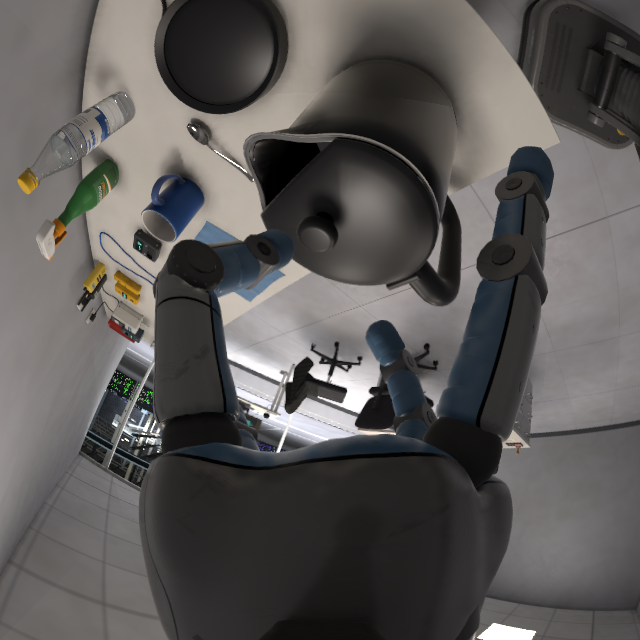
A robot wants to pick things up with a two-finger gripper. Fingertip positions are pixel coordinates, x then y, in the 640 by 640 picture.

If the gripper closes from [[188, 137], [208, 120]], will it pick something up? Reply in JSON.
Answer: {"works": true}

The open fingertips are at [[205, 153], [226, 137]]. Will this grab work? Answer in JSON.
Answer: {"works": true}

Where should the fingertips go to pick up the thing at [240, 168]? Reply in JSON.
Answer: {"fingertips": [[199, 152], [223, 135]]}

